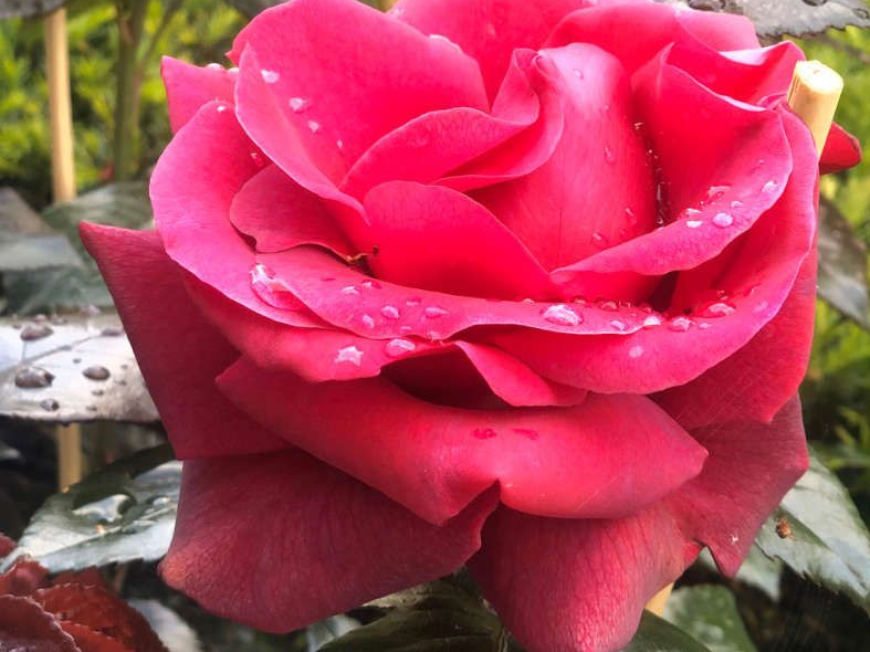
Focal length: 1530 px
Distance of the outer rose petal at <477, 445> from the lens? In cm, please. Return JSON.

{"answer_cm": 20.8}

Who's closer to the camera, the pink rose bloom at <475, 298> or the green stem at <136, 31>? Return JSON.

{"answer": "pink rose bloom"}

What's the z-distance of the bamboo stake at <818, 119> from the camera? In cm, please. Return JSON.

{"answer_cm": 24.7}

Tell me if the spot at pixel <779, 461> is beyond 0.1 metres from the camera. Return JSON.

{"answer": true}

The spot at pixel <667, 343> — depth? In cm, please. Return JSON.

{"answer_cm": 20.9}

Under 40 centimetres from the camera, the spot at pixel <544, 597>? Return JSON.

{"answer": true}

